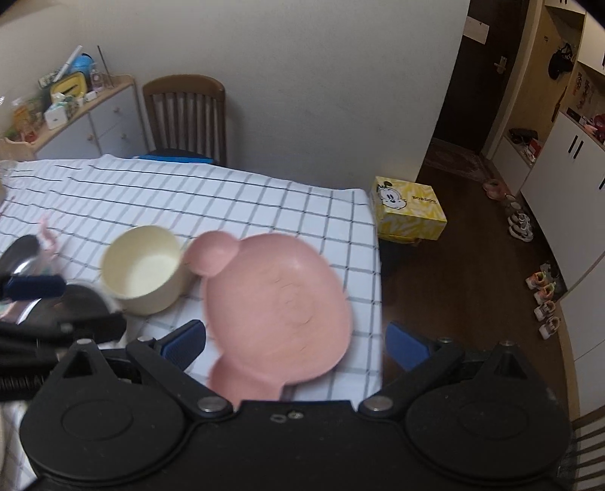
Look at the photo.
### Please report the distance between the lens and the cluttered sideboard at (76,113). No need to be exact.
~701 mm

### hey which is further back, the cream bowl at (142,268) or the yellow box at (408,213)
The yellow box

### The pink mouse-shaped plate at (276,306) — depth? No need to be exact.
~333 mm

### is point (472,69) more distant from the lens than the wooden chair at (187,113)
Yes

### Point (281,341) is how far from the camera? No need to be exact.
~305 mm

